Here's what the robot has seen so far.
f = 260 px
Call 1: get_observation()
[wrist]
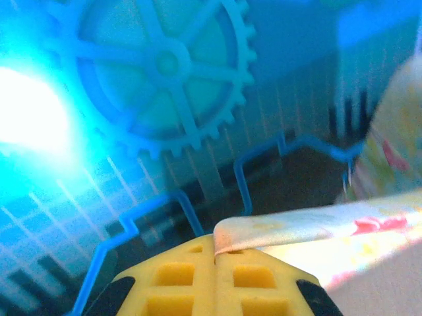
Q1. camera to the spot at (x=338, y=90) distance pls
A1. Roughly 50.9 centimetres.

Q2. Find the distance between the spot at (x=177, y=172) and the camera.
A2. Close to 43.4 centimetres.

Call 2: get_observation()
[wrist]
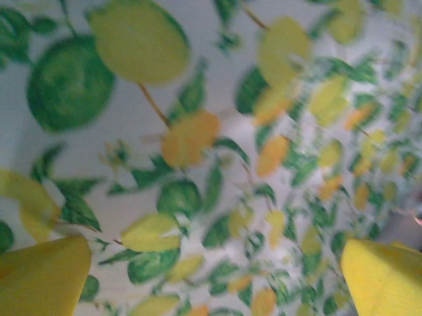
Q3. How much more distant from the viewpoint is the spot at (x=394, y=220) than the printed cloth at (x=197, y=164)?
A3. Around 21.2 centimetres, I think.

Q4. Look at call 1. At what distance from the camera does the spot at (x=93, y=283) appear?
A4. Close to 45.3 centimetres.

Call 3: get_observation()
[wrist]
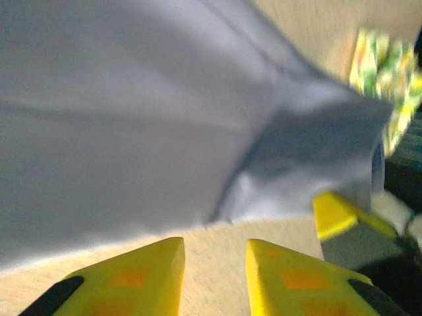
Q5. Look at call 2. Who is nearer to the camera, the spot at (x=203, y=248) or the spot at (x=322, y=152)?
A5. Closer: the spot at (x=203, y=248)

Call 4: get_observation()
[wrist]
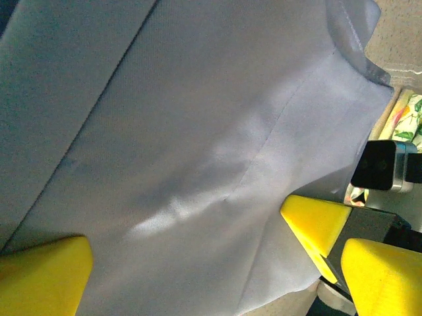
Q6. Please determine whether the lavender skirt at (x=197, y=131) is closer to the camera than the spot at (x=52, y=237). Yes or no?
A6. No

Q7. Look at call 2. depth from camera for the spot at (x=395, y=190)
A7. About 26.9 centimetres.

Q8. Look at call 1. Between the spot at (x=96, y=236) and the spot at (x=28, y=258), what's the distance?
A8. ~9.8 centimetres

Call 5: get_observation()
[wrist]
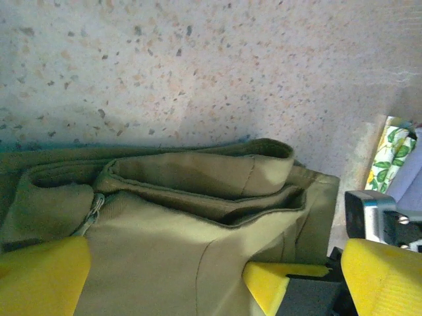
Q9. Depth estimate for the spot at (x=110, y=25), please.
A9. Looks like 9.9 centimetres.

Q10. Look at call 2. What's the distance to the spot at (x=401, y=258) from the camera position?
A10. Close to 7.3 centimetres.

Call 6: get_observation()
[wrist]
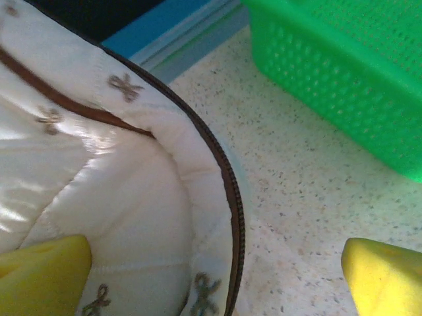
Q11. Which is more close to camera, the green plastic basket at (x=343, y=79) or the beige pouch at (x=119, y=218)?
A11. The beige pouch, it seems.

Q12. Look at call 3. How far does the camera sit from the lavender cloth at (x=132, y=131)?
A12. It's 19.8 centimetres away.

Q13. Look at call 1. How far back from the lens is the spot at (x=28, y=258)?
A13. Approximately 38.4 centimetres.

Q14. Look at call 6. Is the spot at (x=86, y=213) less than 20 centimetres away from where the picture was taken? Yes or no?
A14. Yes

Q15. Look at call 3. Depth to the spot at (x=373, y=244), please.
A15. The camera is 19.1 centimetres from the spot at (x=373, y=244).

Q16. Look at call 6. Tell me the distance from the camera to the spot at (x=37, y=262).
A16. Roughly 7.1 centimetres.

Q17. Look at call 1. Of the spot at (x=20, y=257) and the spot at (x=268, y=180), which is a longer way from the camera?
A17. The farther one is the spot at (x=268, y=180).

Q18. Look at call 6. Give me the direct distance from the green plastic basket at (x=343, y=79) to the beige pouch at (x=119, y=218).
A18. Roughly 15.1 centimetres in a straight line.

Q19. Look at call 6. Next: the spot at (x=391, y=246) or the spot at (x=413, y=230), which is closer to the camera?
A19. I'd say the spot at (x=391, y=246).

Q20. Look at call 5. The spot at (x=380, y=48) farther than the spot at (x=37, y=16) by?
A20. Something like 20.3 centimetres.

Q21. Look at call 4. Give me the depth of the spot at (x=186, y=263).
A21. The camera is 13.9 centimetres from the spot at (x=186, y=263).

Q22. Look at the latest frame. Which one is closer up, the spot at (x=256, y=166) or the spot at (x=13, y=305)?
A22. The spot at (x=13, y=305), I think.

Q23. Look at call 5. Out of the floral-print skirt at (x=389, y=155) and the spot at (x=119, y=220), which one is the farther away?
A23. The floral-print skirt at (x=389, y=155) sits farther back.

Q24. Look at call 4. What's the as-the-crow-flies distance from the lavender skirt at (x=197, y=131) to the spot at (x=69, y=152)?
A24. They're about 5.0 centimetres apart.

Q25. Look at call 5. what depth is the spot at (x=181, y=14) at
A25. Its depth is about 11.8 centimetres.

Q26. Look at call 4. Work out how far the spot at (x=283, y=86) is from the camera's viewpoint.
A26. Maybe 12.7 centimetres.

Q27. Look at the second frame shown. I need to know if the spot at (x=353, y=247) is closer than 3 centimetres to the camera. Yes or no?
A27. No

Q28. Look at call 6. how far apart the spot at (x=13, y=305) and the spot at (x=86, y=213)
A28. It's about 3.2 centimetres.

